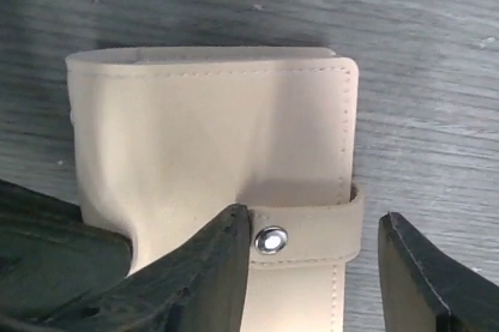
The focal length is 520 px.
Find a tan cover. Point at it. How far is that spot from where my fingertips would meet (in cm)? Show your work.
Where the fingertips would meet: at (313, 223), depth: about 14.9 cm
Tan cover: at (214, 126), depth: about 13.7 cm
Ahead = object depth - fingertip depth = 13.7 - 14.9 = -1.2 cm
Right of the fingertips: about -2.6 cm
Down from the fingertips: about -2.7 cm
Total distance = sqrt(ahead^2 + right^2 + down^2) = sqrt((-1.2)^2 + (-2.6)^2 + (-2.7)^2) = 3.9 cm
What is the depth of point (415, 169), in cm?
17.6
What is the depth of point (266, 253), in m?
0.151
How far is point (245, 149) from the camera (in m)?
0.141
